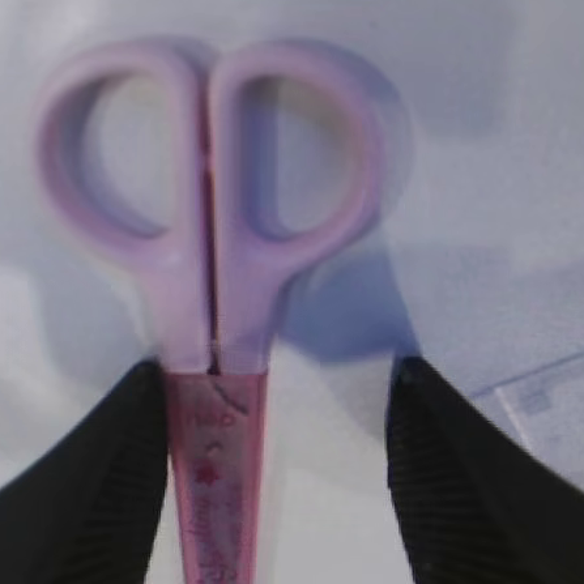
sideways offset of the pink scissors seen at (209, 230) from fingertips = Left by 0.011 metres.
